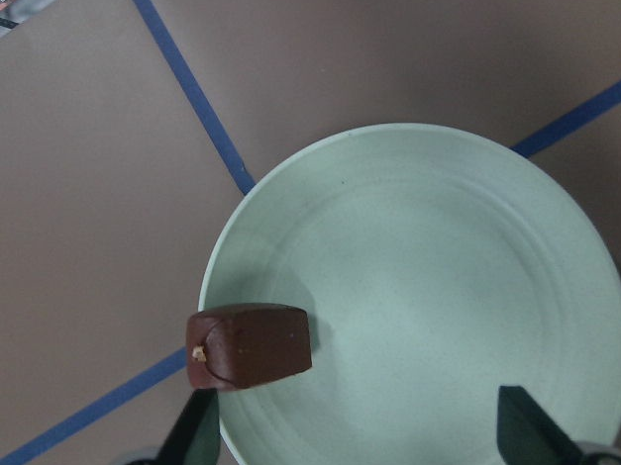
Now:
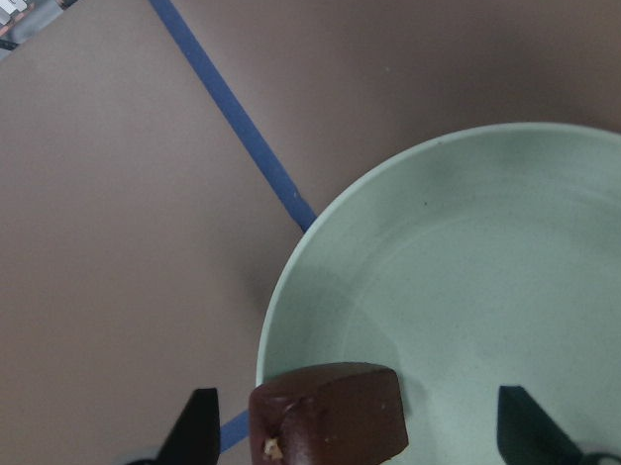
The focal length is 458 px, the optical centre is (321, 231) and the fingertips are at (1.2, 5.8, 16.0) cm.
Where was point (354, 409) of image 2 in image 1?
[266, 332]
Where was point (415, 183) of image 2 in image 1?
[333, 165]
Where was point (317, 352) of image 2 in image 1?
[250, 296]
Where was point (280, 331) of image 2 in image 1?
[220, 278]
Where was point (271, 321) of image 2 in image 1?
[212, 268]
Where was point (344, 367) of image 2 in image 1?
[264, 305]
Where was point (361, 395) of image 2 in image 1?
[272, 324]
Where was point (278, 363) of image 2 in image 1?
[217, 301]
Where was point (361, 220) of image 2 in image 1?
[289, 192]
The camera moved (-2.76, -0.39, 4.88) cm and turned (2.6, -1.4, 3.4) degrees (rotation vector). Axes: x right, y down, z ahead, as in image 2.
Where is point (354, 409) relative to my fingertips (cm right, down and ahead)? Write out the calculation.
Same point in image 1: (266, 332)
Lens distortion: small
Corrected for the turn = (266, 332) rotated by (-2.6, 1.4, -3.4) degrees = (284, 357)
Parallax in x = 284 − 354 = -70 px
Pixels from centre = 284 − 321 = -37 px
Depth = (focal length × move right − pixels from centre × move ahead) / parallax = (458 × (-2.76) − (-37) × 4.88) / (-70) = (-1264.08 − (-180.56)) / (-70) = -1083.52 / (-70) = 15.5 cm
Right of the camera = (x − centre x) × depth / focal length = (354 − 321) × 15.5 / 458 = 1.1 cm
Down from the camera = (y − centre y) × depth / focal length = (409 − 231) × 15.5 / 458 = 6.0 cm
From the fingertips = (right, down, depth) − fingertips = (1.1, 6.0, 15.5) − (1.2, 5.8, 16.0) = (-0.1, 0.2, -0.5) cm
If I closed now, would that point be between the fingertips? yes
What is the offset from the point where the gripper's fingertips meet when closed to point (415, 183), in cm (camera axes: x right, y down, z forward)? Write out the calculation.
Same point in image 1: (333, 165)
Lens distortion: small
Corrected for the turn = (333, 165) rotated by (-2.6, 1.4, -3.4) degrees = (341, 185)
Parallax in x = 341 − 415 = -74 px
Pixels from centre = 341 − 321 = 20 px
Depth = (focal length × move right − pixels from centre × move ahead) / parallax = (458 × (-2.76) − 20 × 4.88) / (-74) = (-1264.08 − 97.6) / (-74) = -1361.68 / (-74) = 18.4 cm
Right of the camera = (x − centre x) × depth / focal length = (415 − 321) × 18.4 / 458 = 3.8 cm
Down from the camera = (y − centre y) × depth / focal length = (183 − 231) × 18.4 / 458 = -1.9 cm
From the fingertips = (right, down, depth) − fingertips = (3.8, -1.9, 18.4) − (1.2, 5.8, 16.0) = (2.6, -7.7, 2.4) cm
If I closed now, would that point be between the fingertips? no
